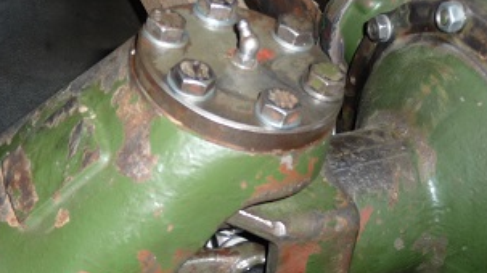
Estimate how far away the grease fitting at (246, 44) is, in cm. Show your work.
Edge pixels: (246, 20), (244, 68)
True size ≈ 2.3 cm
Size in pixels = √((246 - 244)² + (68 - 20)²) = 48 px
Focal length ≈ 800 px
Depth = focal length · true size / size in pixels = 800 · 2.3 / 48 = 38.3 cm
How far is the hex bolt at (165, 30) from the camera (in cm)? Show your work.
Edge pixels: (142, 28), (186, 28)
True size ≈ 2.1 cm
Size in pixels = 186 - 142 = 44 px
Depth = focal length · true size / size in pixels = 800 · 2.1 / 44 = 38.2 cm
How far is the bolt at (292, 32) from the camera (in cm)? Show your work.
Edge pixels: (275, 32), (313, 32)
True size ≈ 2.0 cm
Size in pixels = 313 - 275 = 38 px
Depth = focal length · true size / size in pixels = 800 · 2.0 / 38 = 42.1 cm
